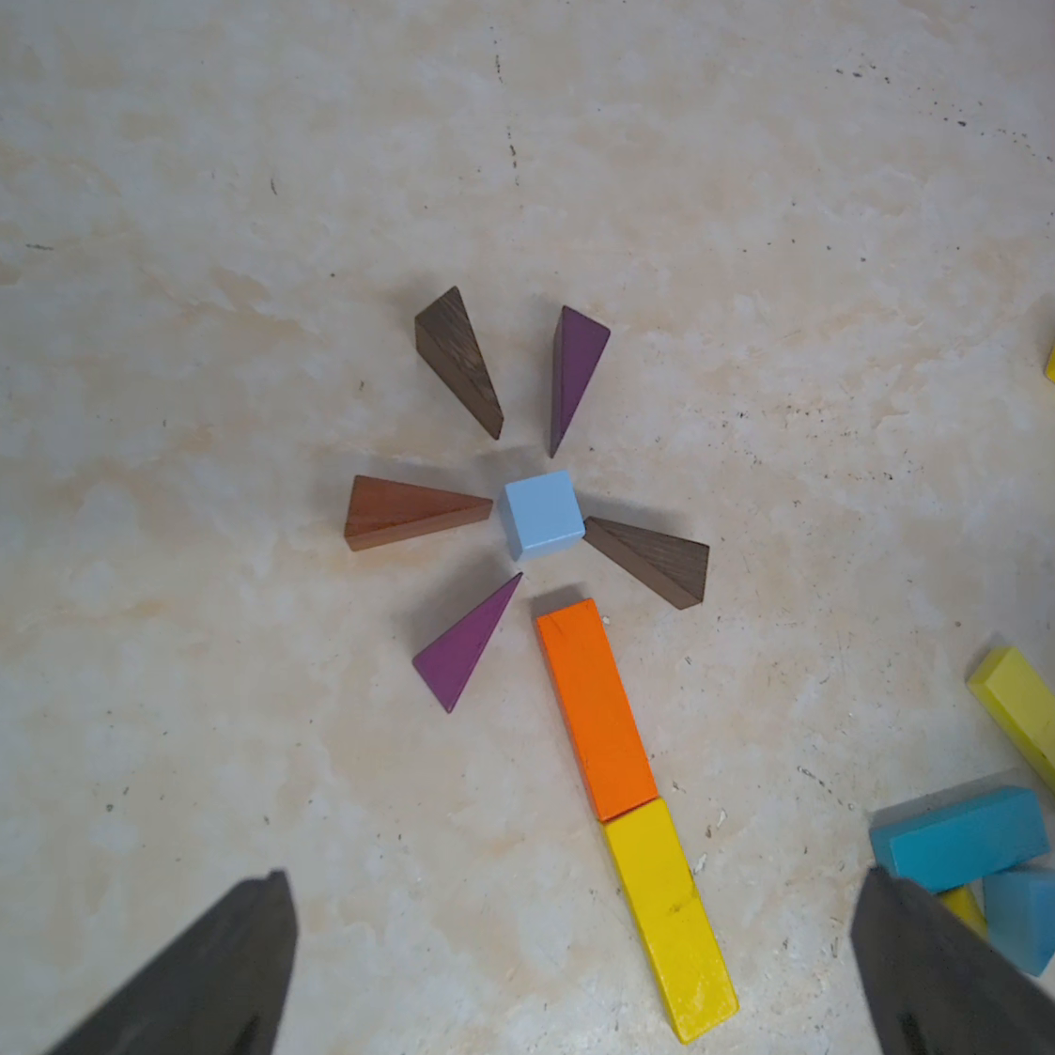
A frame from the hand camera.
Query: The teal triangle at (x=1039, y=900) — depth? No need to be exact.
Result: 29 centimetres
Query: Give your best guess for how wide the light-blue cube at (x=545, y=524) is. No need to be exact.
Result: 3 centimetres
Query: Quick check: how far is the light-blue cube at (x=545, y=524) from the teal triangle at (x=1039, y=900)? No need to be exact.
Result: 28 centimetres
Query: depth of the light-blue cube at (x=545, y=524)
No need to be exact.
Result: 28 centimetres
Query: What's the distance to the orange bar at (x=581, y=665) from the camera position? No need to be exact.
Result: 28 centimetres
